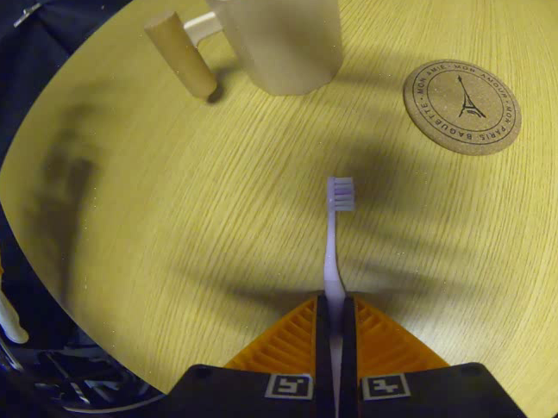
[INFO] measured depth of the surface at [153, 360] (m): 0.175
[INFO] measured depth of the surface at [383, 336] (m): 0.100
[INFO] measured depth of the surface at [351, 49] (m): 0.189
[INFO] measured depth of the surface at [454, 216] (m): 0.139
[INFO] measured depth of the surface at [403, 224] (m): 0.148
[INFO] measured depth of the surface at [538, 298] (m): 0.106
